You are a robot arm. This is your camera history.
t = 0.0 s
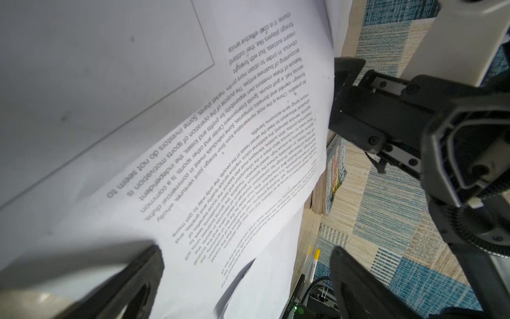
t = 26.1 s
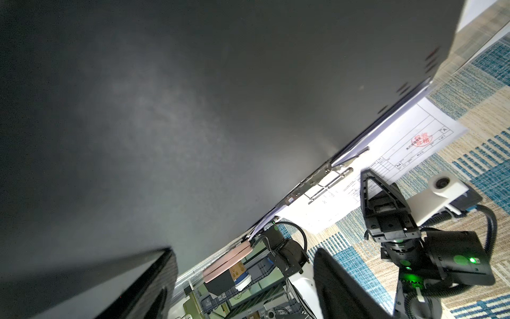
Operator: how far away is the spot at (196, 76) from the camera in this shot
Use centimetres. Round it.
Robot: 3 cm
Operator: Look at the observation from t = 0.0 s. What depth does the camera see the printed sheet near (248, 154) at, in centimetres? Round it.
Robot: 14 cm
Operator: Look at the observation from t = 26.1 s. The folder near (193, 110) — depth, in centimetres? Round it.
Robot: 4 cm
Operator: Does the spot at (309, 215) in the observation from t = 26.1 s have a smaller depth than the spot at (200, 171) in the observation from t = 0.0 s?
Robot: no
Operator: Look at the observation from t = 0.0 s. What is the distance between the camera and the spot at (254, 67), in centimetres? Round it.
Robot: 11 cm
